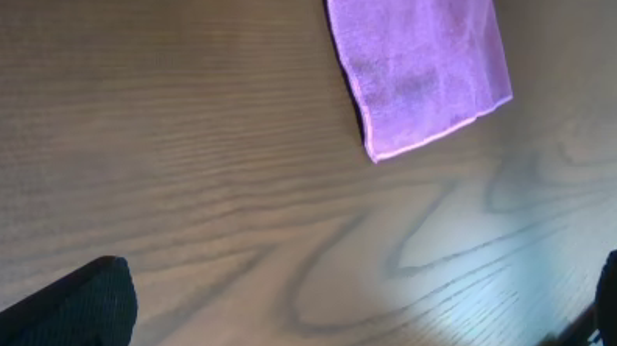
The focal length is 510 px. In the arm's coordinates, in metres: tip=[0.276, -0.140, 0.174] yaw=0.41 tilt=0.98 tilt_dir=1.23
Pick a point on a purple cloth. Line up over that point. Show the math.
Purple cloth: pixel (416, 33)
Where the gripper would land: (56, 230)
Gap right in the picture ≈ 0.252 m
Gap up in the picture ≈ 0.151 m
Picture right, in the arm's axes = (cos(yaw), sin(yaw)) = (cos(0.41), sin(0.41)) = (0.917, 0.399)
Picture up, in the arm's axes = (-sin(yaw), cos(yaw)) = (-0.399, 0.917)
Move = gap right · picture right + gap up · picture up = 0.252 · (0.917, 0.399) + 0.151 · (-0.399, 0.917) = (0.171, 0.239) m
Target = tip + move = (0.276, -0.140) + (0.171, 0.239) = (0.447, 0.099) m
Length of the move = √(0.171² + 0.239²) = 0.294 m
Already lined up (within 0.02 m)? 0.294 ≥ 0.02, so no
